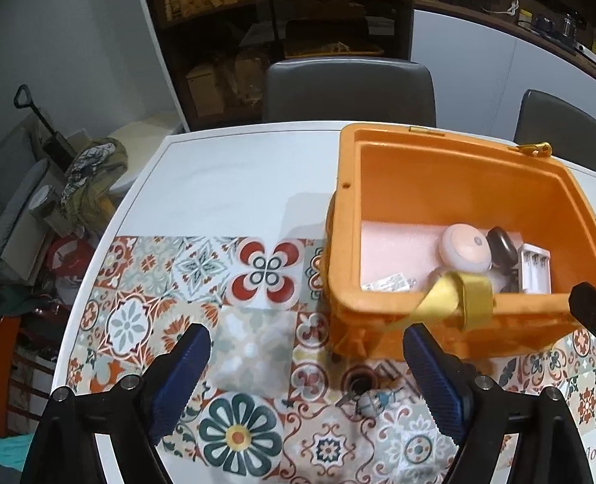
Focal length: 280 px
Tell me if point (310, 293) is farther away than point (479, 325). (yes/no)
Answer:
Yes
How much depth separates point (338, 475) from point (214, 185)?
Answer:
Point (214, 185) is 25.2 centimeters farther back.
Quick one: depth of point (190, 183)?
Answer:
Maybe 45.8 centimeters.
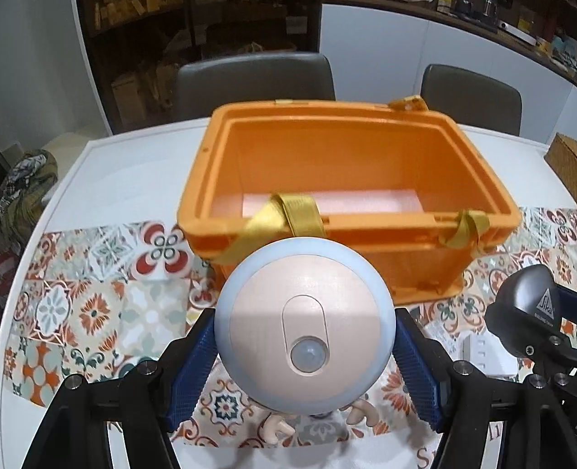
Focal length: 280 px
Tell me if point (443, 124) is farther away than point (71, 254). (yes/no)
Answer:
No
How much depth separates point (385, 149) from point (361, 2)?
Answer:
Point (361, 2) is 30.6 centimeters farther back.
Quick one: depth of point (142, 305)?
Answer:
Maybe 29.9 centimeters.
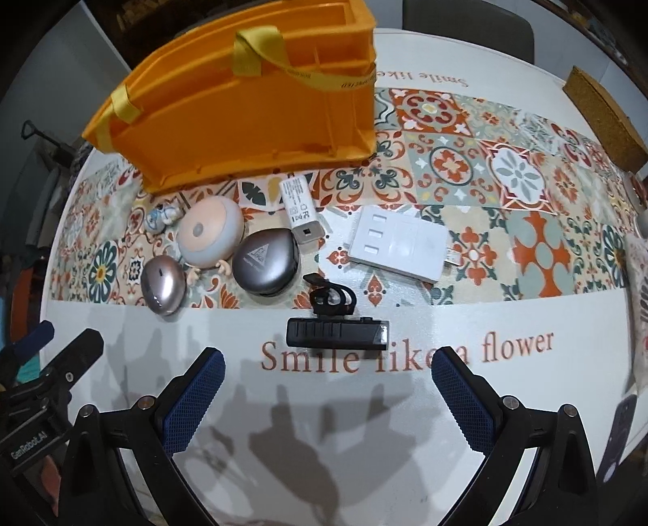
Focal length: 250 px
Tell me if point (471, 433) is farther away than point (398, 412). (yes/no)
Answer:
No
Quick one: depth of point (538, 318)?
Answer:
Maybe 17.1 centimeters.
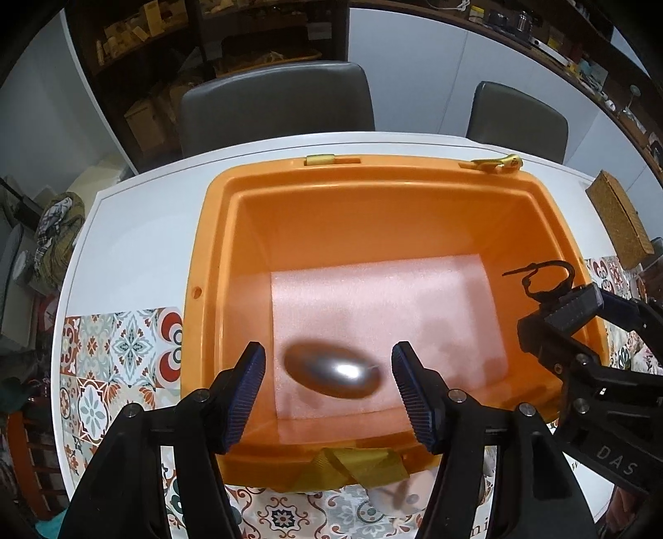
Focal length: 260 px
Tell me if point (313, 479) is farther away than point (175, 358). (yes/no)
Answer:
No
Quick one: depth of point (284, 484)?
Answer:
Maybe 8.4 centimeters.
